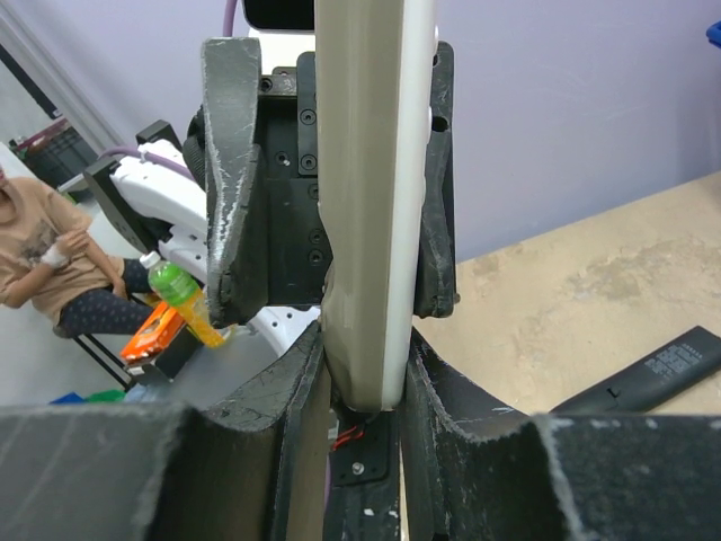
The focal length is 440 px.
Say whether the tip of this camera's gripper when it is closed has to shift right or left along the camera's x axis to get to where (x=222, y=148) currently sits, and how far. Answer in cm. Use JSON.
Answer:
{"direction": "left", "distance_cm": 4.5}

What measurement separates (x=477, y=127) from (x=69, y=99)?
58.4 centimetres

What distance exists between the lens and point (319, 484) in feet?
0.339

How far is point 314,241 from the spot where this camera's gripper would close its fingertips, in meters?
0.044

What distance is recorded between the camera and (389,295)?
3.80 inches

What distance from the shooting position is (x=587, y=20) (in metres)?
0.547

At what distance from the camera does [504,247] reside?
0.750 meters

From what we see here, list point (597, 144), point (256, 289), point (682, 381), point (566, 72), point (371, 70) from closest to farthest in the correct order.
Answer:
point (371, 70)
point (256, 289)
point (682, 381)
point (566, 72)
point (597, 144)

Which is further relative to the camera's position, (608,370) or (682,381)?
(608,370)

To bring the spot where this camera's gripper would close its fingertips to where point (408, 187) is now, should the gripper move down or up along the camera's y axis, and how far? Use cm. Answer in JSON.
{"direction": "up", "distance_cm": 3.5}

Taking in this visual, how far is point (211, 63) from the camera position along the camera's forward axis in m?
0.158

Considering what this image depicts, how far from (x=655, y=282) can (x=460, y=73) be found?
1.184 ft

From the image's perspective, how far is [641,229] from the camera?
599 millimetres

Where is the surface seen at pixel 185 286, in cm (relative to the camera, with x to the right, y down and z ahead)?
(-33.4, 1.7, 80.1)

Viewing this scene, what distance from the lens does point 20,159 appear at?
263.0 cm

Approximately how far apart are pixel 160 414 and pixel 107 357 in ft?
9.283

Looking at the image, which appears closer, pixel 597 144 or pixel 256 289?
pixel 256 289

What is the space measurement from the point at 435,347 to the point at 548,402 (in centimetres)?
17.6

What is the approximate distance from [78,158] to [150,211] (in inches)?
117.65

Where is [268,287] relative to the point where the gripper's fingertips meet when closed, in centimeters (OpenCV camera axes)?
(-3.8, -1.4, 2.3)

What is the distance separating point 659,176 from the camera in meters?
0.663

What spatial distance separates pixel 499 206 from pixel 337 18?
668mm

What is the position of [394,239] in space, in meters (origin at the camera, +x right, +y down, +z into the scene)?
(0.005, -0.008, 0.091)

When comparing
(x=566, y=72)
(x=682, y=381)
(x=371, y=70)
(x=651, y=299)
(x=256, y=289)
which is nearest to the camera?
(x=371, y=70)

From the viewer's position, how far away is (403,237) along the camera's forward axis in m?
0.091

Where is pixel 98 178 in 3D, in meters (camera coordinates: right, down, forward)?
(-0.249, -0.091, 0.404)

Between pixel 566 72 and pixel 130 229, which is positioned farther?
pixel 566 72
